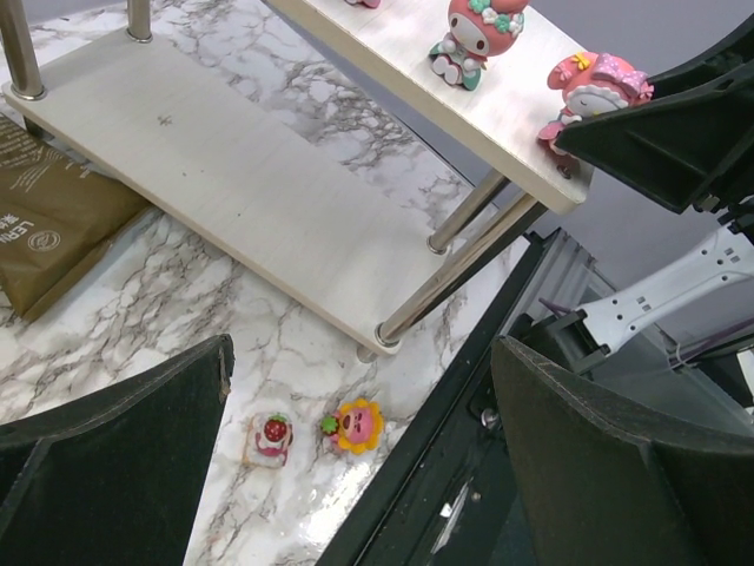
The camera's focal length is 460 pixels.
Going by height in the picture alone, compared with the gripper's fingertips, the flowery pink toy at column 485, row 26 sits higher.
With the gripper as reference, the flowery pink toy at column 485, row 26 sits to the right.
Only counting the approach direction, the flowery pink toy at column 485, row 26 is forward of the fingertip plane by 19.0cm.
